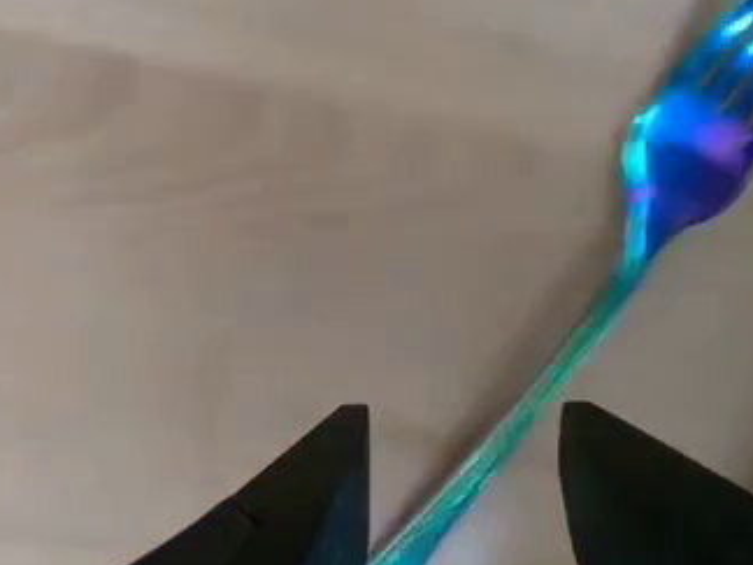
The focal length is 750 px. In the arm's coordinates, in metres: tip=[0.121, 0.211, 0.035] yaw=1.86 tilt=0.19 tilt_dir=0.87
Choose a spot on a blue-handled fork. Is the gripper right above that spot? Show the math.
Blue-handled fork: pixel (700, 138)
Where the gripper would land: (423, 299)
Error right in the image ≈ 0.047 m
Error up in the image ≈ 0.030 m
Image right, in the arm's axes = (cos(yaw), sin(yaw)) = (cos(1.86), sin(1.86)) = (-0.285, 0.958)
Image up, in the arm's axes = (-sin(yaw), cos(yaw)) = (-0.958, -0.285)
Move = error right · image right + error up · image up = 0.047 · (-0.285, 0.958) + 0.030 · (-0.958, -0.285) = (-0.042, 0.036) m
Goal = tip + move = (0.121, 0.211) + (-0.042, 0.036) = (0.079, 0.247) m
Length of the move = √((-0.042)² + 0.036²) = 0.055 m
Lined up (within 0.02 m)? 0.055 ≥ 0.02, so no
